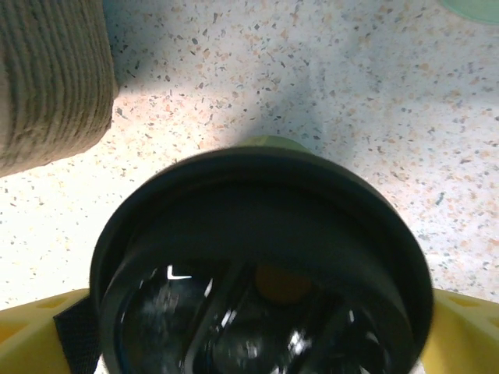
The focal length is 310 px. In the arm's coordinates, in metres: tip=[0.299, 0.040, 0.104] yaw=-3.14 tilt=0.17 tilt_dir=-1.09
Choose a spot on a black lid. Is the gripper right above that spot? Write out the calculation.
Black lid: at (265, 265)
Where the gripper would land: (266, 198)
Offset right in the image ≈ 0.004 m
Offset up in the image ≈ 0.034 m, ignoring height (the point only appears below the landing spot because of the viewpoint)
Image right, in the arm's axes = (cos(yaw), sin(yaw)) = (cos(-3.14), sin(-3.14)) = (-1.000, -0.002)
Image up, in the arm's axes = (-sin(yaw), cos(yaw)) = (0.002, -1.000)
Move = offset right × image right + offset up × image up = 0.004 × (-1.000, -0.002) + 0.034 × (0.002, -1.000) = (-0.004, -0.034) m
Goal = tip + move = (0.299, 0.040) + (-0.004, -0.034) = (0.295, 0.006) m
Length of the move = √((-0.004)² + (-0.034)²) = 0.034 m
Lined up (within 0.02 m)? 0.034 ≥ 0.02, so no
